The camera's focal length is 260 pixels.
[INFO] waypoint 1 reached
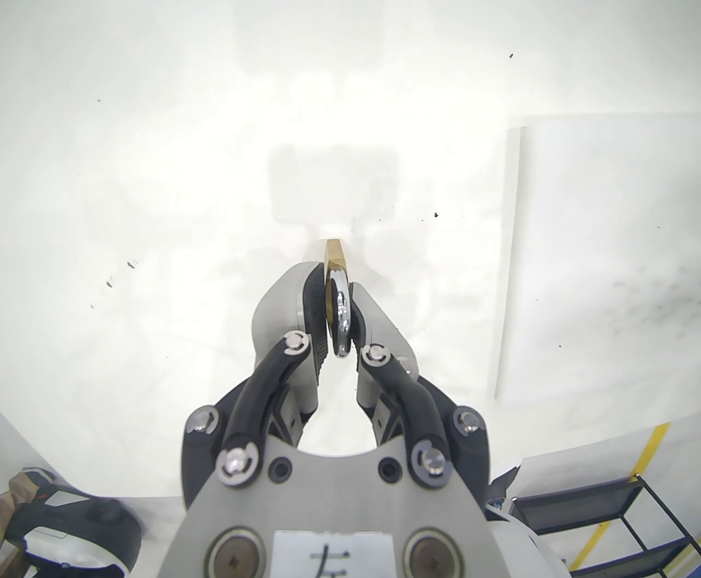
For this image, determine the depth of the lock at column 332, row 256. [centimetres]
12.6

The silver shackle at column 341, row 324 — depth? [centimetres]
11.0

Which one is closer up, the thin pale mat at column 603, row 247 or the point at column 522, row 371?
thin pale mat at column 603, row 247

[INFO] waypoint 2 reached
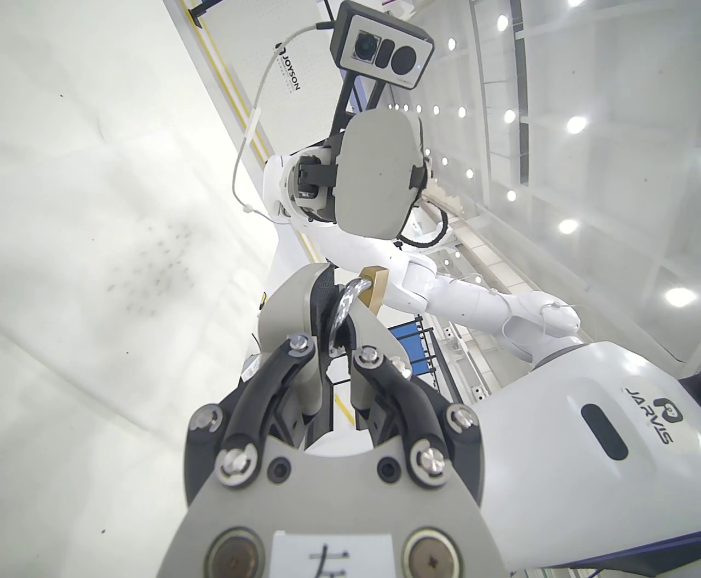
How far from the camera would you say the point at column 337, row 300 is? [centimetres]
12.1

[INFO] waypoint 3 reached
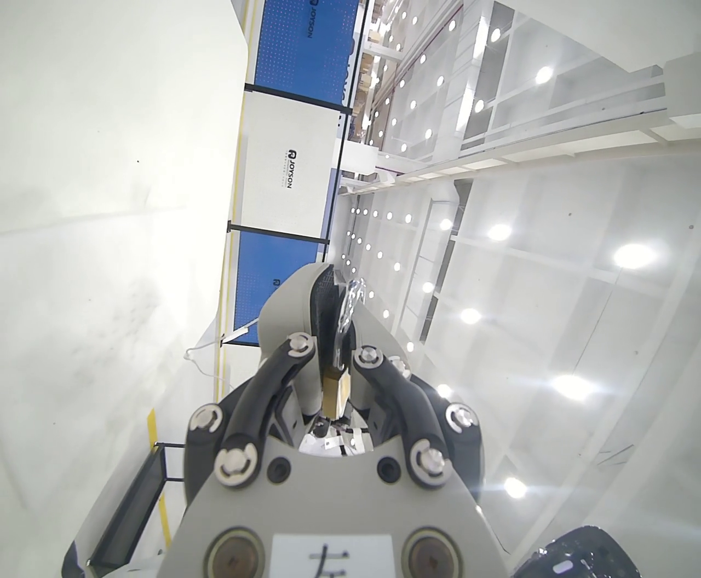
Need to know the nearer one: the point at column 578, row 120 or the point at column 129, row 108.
point at column 129, row 108

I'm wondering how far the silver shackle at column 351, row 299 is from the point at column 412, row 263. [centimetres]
712.9

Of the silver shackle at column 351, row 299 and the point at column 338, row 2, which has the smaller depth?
silver shackle at column 351, row 299

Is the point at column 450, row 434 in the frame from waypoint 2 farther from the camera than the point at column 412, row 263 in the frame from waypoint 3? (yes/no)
No.

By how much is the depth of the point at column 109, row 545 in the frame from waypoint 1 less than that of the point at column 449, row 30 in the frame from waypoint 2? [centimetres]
387.2

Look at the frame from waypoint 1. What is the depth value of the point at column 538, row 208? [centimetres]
14.5

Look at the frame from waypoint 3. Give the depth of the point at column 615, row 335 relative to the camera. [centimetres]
356.1

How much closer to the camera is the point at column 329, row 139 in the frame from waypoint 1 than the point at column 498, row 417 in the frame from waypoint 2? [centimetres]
25.2

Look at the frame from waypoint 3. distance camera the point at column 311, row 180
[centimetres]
279.2

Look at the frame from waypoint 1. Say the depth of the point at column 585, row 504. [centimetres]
138.2

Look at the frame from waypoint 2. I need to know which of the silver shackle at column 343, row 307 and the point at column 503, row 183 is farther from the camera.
point at column 503, row 183

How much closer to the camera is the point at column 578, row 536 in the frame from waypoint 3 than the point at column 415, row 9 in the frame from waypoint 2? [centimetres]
484.0

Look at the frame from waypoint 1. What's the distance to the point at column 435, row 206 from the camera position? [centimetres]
14.7

